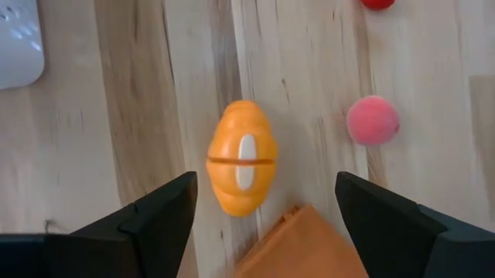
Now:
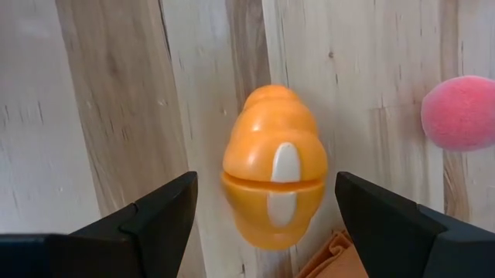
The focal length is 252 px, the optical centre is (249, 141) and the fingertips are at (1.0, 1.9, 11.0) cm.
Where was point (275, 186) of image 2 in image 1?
[240, 163]
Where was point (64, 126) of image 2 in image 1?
[97, 128]
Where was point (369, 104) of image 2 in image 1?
[311, 114]
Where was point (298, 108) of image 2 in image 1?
[257, 113]
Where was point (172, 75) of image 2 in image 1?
[174, 94]
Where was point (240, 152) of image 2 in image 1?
[218, 142]
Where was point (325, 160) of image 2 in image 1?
[275, 147]
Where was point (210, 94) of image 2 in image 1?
[200, 107]
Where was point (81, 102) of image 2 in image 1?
[111, 111]
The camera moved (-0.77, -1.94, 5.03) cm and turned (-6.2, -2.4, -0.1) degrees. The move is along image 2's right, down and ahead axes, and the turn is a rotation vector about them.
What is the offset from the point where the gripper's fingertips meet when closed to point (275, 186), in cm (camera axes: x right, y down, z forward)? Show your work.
Match in image 1: (240, 163)
Lens distortion: small
With the camera's turn undone = (240, 163) rotated by (6.2, 2.4, 0.1) degrees = (251, 136)
Shift in y = 136 - 186 = -50 px
Pixels from centre = 136 - 141 = -5 px
Depth = (focal length * move down - pixels from centre * move ahead) / shift = (252 * (-1.94) - (-5) * 5.03) / (-50) = (-488.88 - (-25.15)) / (-50) = -463.73 / (-50) = 9.3 cm
Right of the camera = (x - centre x) * depth / focal length = (275 - 249) * 9.3 / 252 = 1.0 cm
Down from the camera = (y - centre y) * depth / focal length = (186 - 141) * 9.3 / 252 = 1.7 cm
Offset = (right, down, depth) - fingertips = (1.0, 1.7, 9.3) - (1.0, 1.9, 11.0) = (0.0, -0.2, -1.7) cm
Between the fingers? yes
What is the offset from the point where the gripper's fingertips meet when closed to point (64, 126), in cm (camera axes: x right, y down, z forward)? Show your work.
Match in image 1: (97, 128)
Lens distortion: small
With the camera's turn undone = (97, 128) rotated by (6.2, 2.4, 0.1) degrees = (109, 101)
Shift in x = 109 - 64 = 45 px
Pixels from centre = 109 - 249 = -140 px
Depth = (focal length * move right - pixels from centre * move ahead) / shift = (252 * (-0.77) - (-140) * 5.03) / 45 = (-194.04 - (-704.2)) / 45 = 510.16 / 45 = 11.3 cm
Right of the camera = (x - centre x) * depth / focal length = (64 - 249) * 11.3 / 252 = -8.3 cm
Down from the camera = (y - centre y) * depth / focal length = (126 - 141) * 11.3 / 252 = -0.7 cm
Offset = (right, down, depth) - fingertips = (-8.3, -0.7, 11.3) - (1.0, 1.9, 11.0) = (-9.3, -2.6, 0.3) cm
Between the fingers? no
